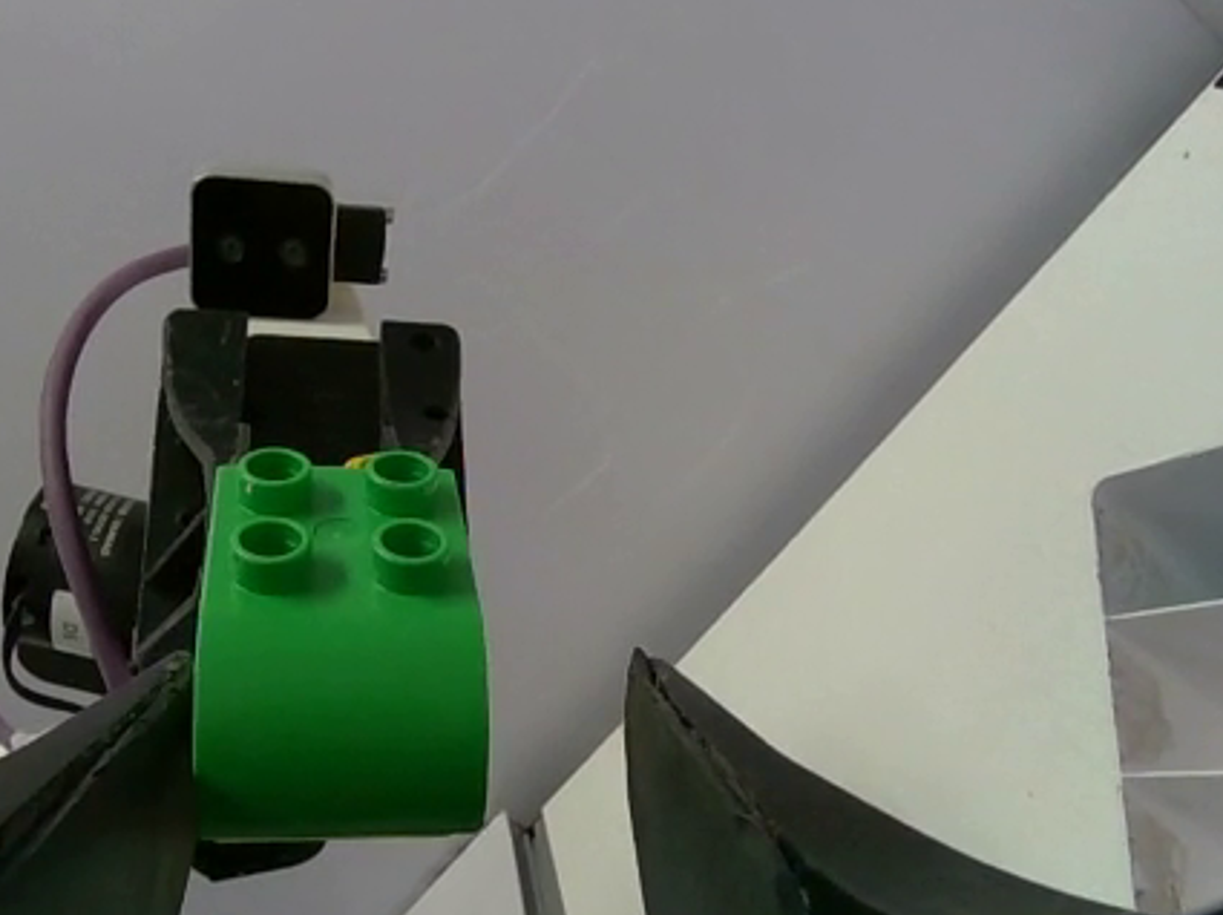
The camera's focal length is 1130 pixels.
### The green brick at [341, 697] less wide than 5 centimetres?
Yes

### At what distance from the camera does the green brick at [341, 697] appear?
~11.9 centimetres

